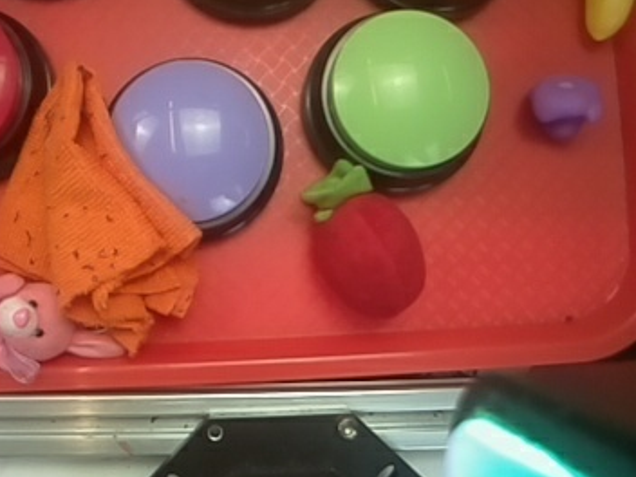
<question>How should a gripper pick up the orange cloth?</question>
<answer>Pinch a raised fold and lift</answer>
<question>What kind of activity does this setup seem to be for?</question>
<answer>Robot practice handling assorted objects</answer>
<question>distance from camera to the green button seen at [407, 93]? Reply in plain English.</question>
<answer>The range from the camera to the green button seen at [407, 93] is 26.7 cm.</answer>
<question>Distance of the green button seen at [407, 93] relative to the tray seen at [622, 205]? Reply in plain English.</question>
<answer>Measured in 3D, the distance from the tray seen at [622, 205] to the green button seen at [407, 93] is 13.5 cm.</answer>
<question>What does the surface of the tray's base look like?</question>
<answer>A fine crisscross, diamond-like texture</answer>
